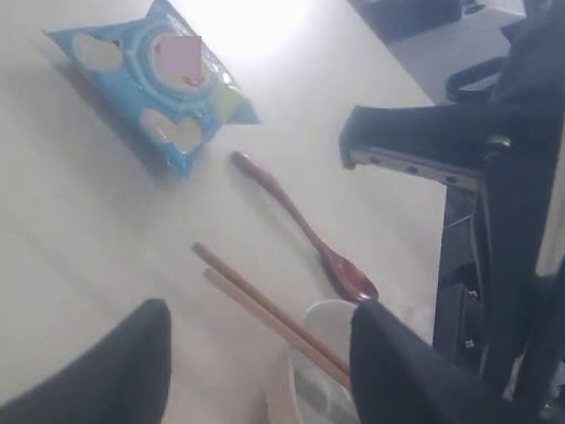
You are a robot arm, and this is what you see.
deeper object, the point at (x=394, y=217) vs the point at (x=54, y=202): The point at (x=394, y=217).
distance from camera to the point at (x=172, y=74): 38.5 cm.
the point at (x=34, y=31) z-depth: 36.8 cm.
the point at (x=9, y=261) to the point at (x=172, y=74) straight line: 17.7 cm.
measured distance the point at (x=54, y=202) to the point at (x=394, y=217): 39.1 cm.
